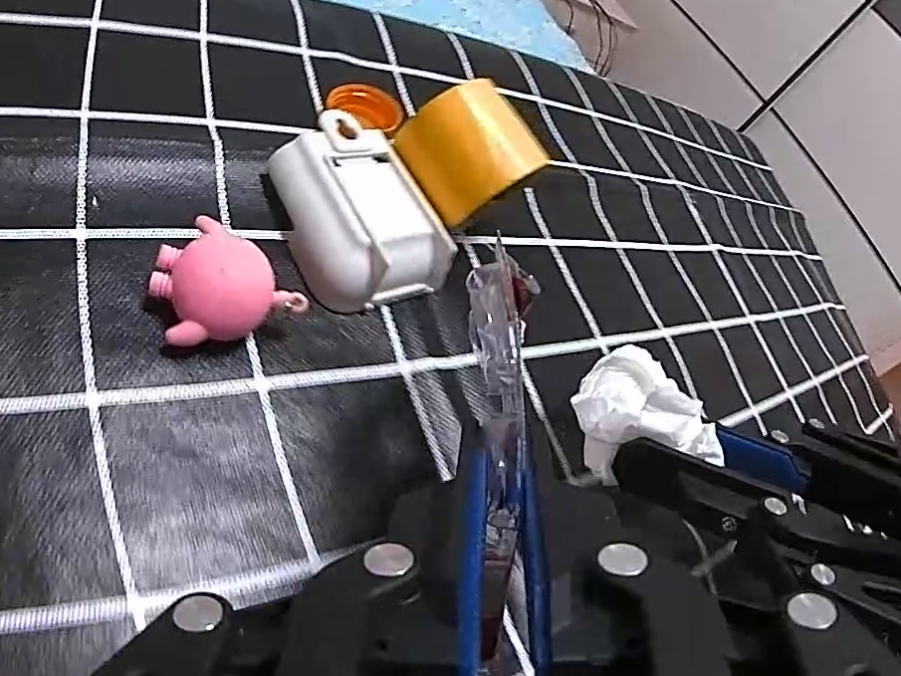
**If this photo were rotated 180 degrees, would the tissue end up to the left or right of the pink pig toy?**
left

**Suppose a lens blur is added that grows stronger with distance from the camera. Which of the orange cap at <364, 105> or the used silver-and-red blister pack would be less blurred?**
the used silver-and-red blister pack

**If the arm must grab whichever item is horizontally nearer the left edge of the image, which does it take, the pink pig toy or the used silver-and-red blister pack?**
the pink pig toy

**If each half of the frame held a separate inventory, which half's inventory, right or left, would be missing the tissue?**
left

